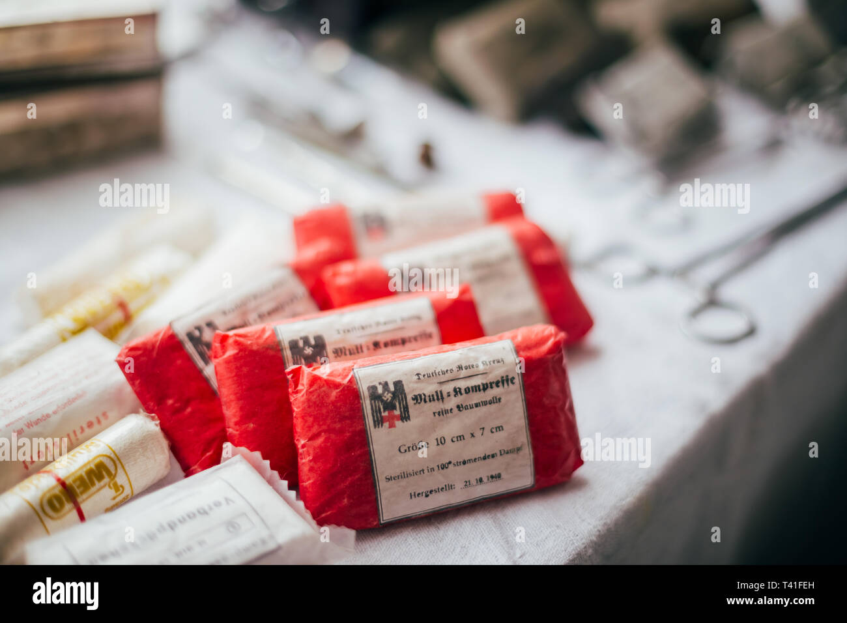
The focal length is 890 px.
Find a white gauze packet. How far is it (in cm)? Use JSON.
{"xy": [203, 524], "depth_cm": 30.2}
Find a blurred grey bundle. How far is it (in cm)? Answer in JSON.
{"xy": [651, 101], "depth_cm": 54.6}
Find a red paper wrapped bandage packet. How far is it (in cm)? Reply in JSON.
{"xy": [434, 426], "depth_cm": 32.6}
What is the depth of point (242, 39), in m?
0.701
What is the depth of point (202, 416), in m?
0.345
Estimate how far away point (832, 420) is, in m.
0.504
